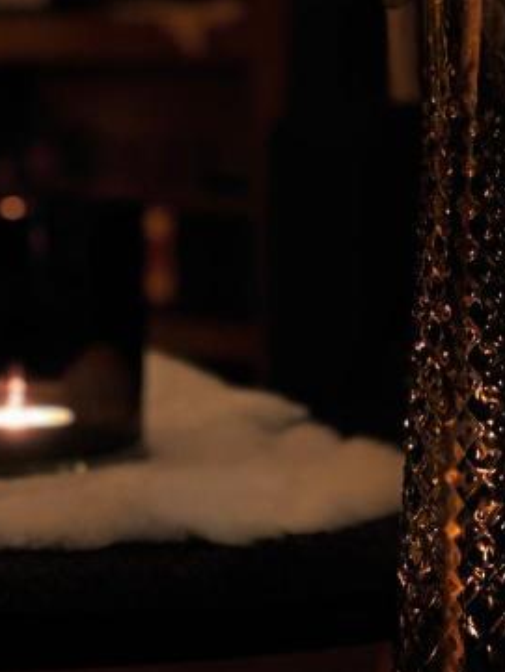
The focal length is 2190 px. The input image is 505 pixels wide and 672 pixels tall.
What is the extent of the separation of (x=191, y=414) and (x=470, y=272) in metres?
0.59

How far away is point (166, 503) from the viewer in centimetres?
101

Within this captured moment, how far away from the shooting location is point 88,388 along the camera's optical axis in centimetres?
119

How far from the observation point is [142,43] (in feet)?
14.2

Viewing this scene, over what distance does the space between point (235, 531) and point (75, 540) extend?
7 centimetres

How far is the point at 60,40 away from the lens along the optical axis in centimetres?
446

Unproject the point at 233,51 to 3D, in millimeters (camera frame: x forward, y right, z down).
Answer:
(4161, -36, -543)

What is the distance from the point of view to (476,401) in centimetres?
74

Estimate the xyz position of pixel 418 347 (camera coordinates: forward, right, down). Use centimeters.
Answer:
(75, 6, 0)

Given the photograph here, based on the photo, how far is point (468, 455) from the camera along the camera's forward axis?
2.41 feet

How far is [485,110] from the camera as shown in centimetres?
74

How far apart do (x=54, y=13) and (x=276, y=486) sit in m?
3.60

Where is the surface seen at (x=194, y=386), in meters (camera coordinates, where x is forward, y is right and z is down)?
(1.37, -0.04, 0.03)

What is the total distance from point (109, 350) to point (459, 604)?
0.49 meters

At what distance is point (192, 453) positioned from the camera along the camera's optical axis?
3.98 feet

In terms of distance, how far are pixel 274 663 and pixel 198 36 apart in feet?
7.26

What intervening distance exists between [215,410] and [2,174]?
3.50 m

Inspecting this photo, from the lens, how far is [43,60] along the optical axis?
4.56m
